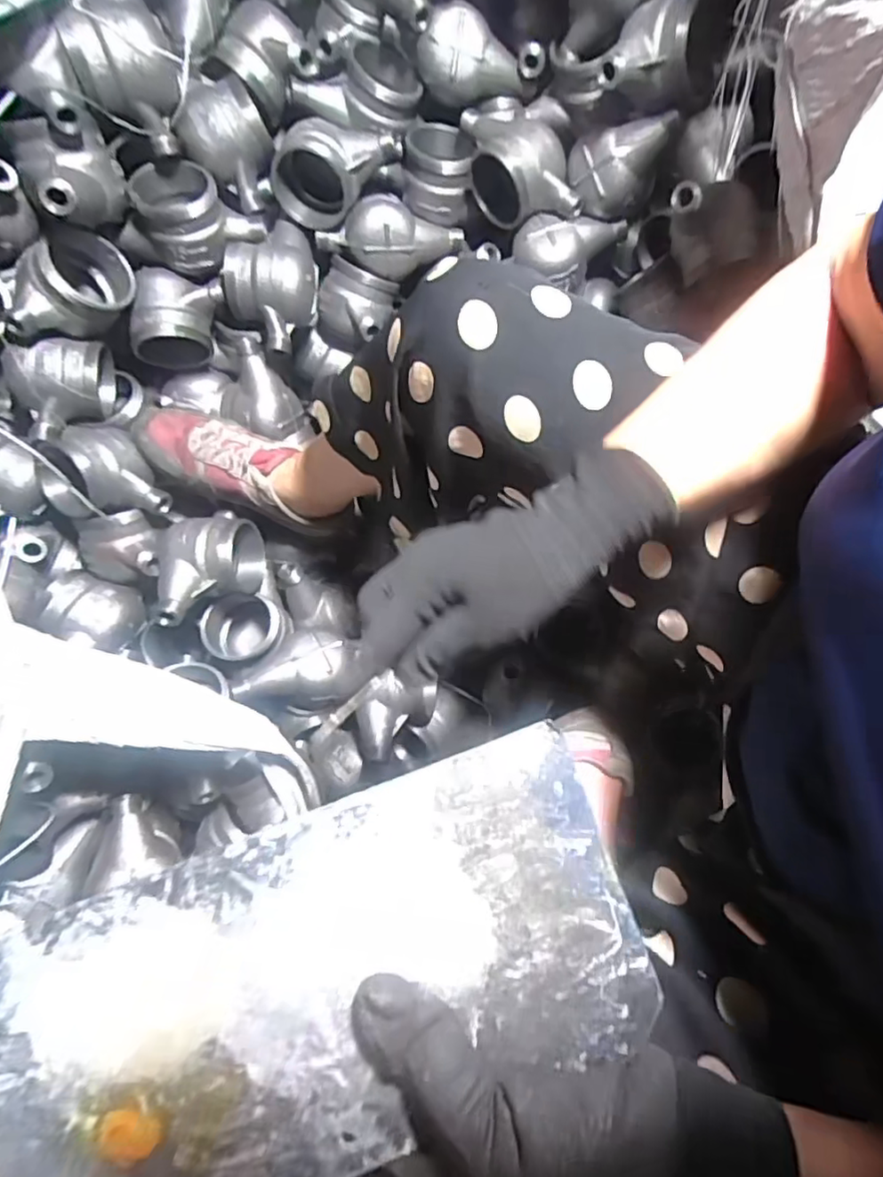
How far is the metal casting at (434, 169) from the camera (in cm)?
69.3
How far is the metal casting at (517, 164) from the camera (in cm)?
64.8
